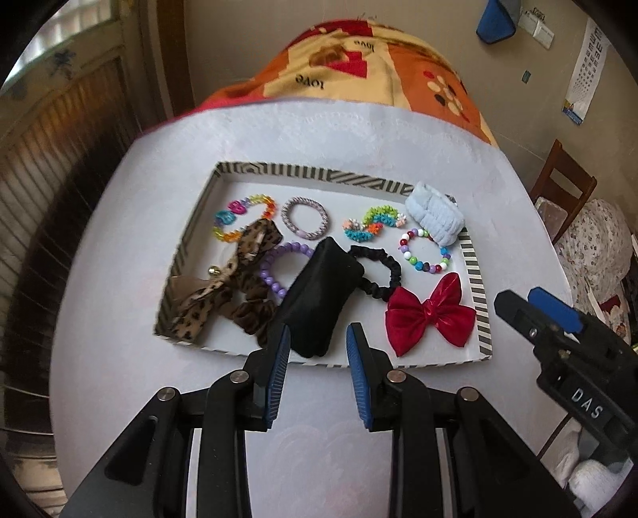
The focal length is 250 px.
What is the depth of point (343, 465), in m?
0.168
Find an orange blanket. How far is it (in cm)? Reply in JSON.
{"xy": [346, 60], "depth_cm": 38.2}
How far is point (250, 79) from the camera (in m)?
0.532
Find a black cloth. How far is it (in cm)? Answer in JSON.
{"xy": [313, 303], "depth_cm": 20.0}
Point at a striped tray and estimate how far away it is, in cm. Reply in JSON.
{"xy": [346, 195], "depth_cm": 31.7}
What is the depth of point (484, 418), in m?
0.052
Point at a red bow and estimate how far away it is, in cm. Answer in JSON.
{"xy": [408, 317], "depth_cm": 22.9}
